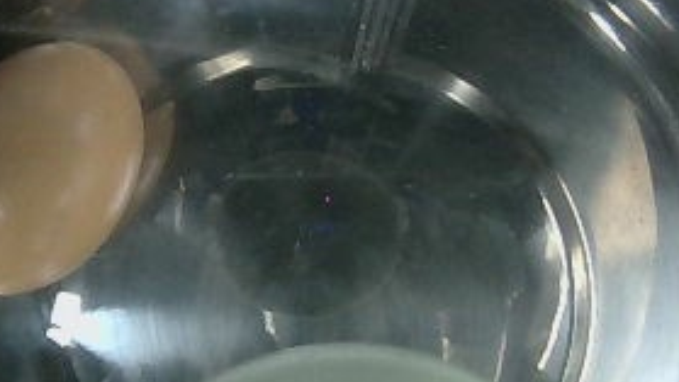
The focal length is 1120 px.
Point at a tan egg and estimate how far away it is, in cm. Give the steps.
Location: (37, 154)
Opposite edges: (35, 49), (35, 288)
Span in pixels = 288 - 49 = 239 px
True span ~ 5.2 cm
Distance from the camera = focal length * true span / span in pixels = 1120 * 5.2 / 239 = 24.4 cm
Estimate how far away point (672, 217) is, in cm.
24.5
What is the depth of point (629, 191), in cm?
25.1
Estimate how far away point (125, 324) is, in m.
0.28
